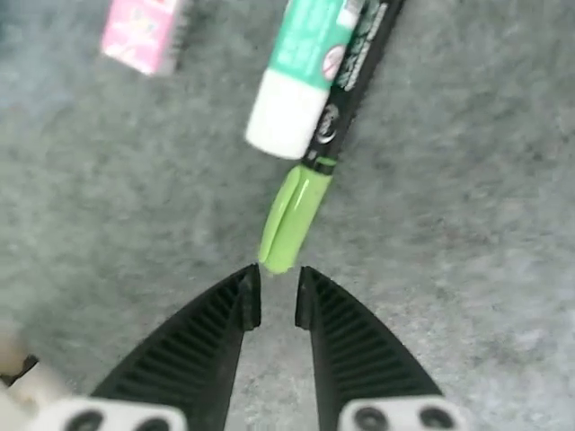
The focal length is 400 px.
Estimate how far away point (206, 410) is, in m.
0.08
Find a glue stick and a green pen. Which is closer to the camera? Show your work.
Glue stick: pixel (316, 29), depth ≈ 11.2 cm
Green pen: pixel (306, 183), depth ≈ 13.8 cm
Compare the depths: 11.2 < 13.8
Closer: glue stick
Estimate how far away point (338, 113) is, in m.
0.13
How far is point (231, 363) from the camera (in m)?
0.10
